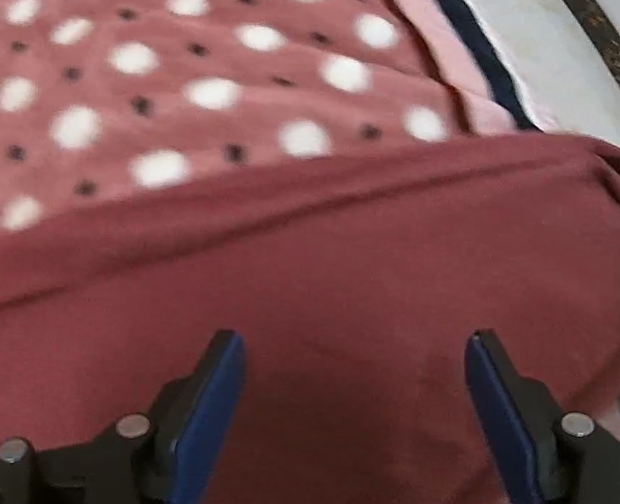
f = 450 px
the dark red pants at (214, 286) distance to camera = 148 mm
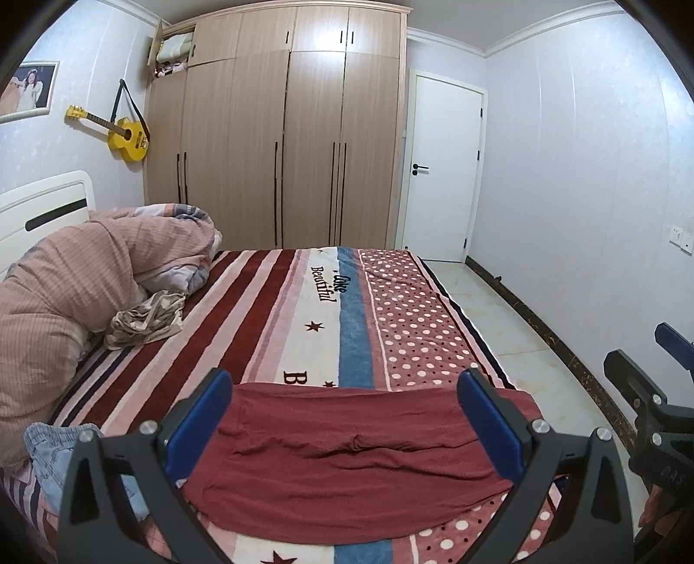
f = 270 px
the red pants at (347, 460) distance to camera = 370 mm
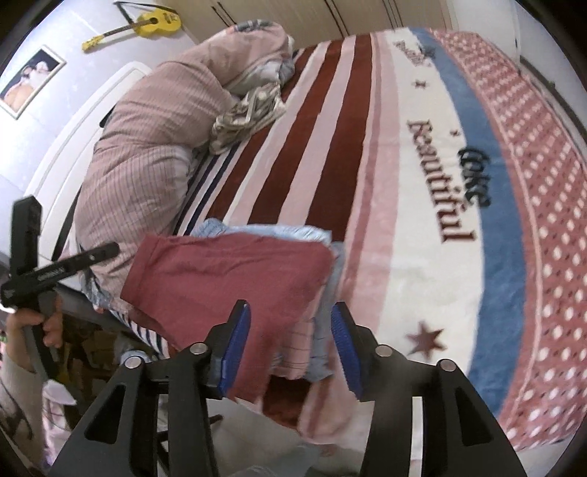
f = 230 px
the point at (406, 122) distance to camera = 372 mm
